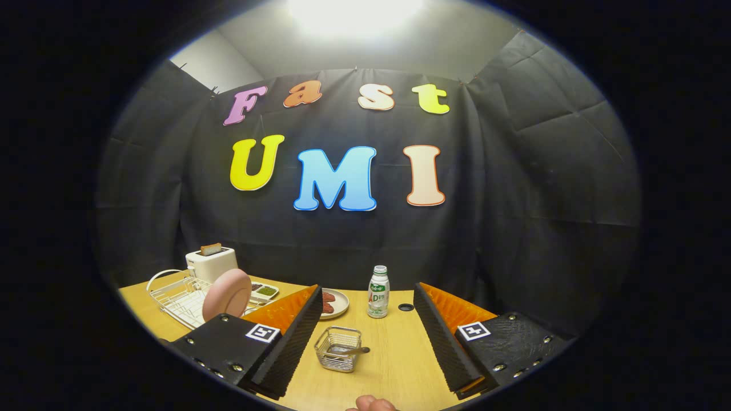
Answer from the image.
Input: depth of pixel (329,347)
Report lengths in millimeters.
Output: 312 mm.
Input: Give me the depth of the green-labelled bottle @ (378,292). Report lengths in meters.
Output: 0.462 m.
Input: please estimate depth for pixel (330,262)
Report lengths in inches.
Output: 28.4 in.
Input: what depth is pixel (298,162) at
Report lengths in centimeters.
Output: 73.9 cm.
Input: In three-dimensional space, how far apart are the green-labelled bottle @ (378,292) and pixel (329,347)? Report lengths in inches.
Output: 8.6 in.
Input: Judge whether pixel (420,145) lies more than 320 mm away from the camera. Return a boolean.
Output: True
